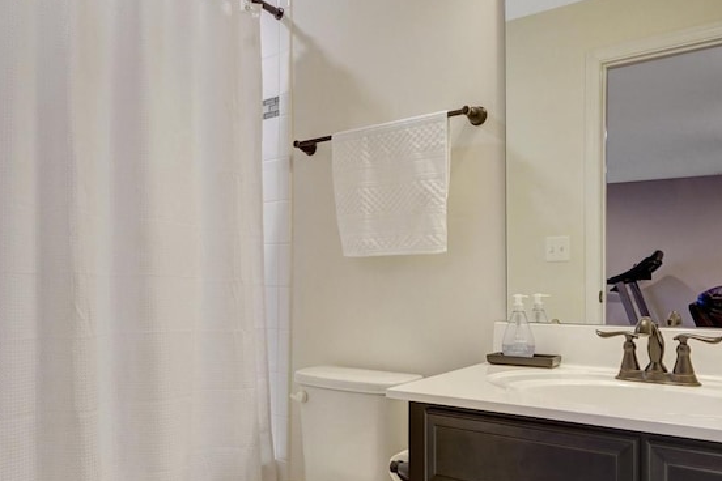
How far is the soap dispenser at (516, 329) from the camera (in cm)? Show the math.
Endpoints: (522, 295), (517, 357)
Physical size ≈ 15.8 cm
Size in pixels = sqrt((522 - 517)^2 + (357 - 295)^2) = 62 px
Focal length ≈ 590 px
Distance = focal length * physical size / size in pixels = 590 * 15.8 / 62 = 150.4 cm
